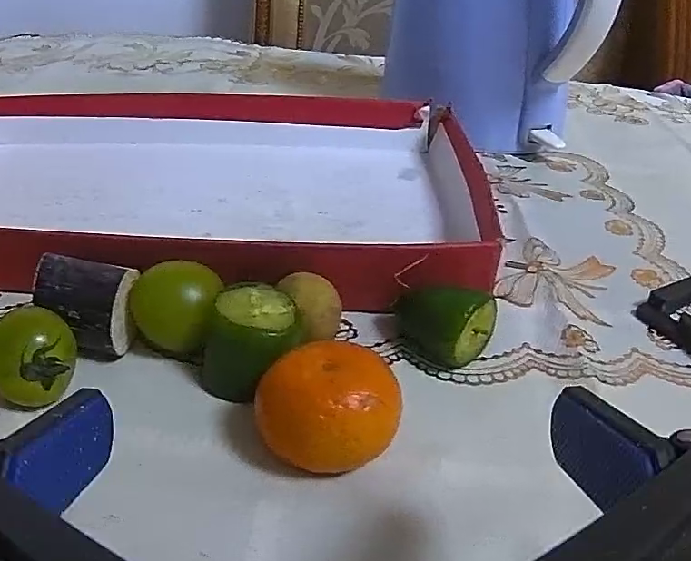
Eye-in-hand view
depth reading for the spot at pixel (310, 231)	34.6 cm
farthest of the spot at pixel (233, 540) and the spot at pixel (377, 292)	the spot at pixel (377, 292)
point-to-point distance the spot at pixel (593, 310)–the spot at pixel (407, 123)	19.5 cm
